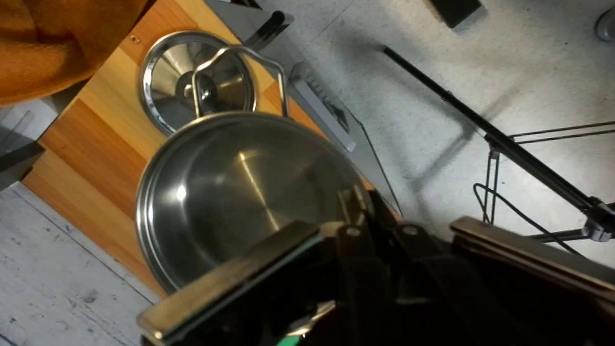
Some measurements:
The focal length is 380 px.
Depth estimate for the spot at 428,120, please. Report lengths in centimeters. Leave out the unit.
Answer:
87.3
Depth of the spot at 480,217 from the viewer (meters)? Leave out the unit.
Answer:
0.955
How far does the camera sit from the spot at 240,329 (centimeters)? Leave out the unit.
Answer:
8.7
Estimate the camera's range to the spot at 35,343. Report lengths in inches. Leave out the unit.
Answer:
10.8
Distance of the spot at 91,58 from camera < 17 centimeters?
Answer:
No.
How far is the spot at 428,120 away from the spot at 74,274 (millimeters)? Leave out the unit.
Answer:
758
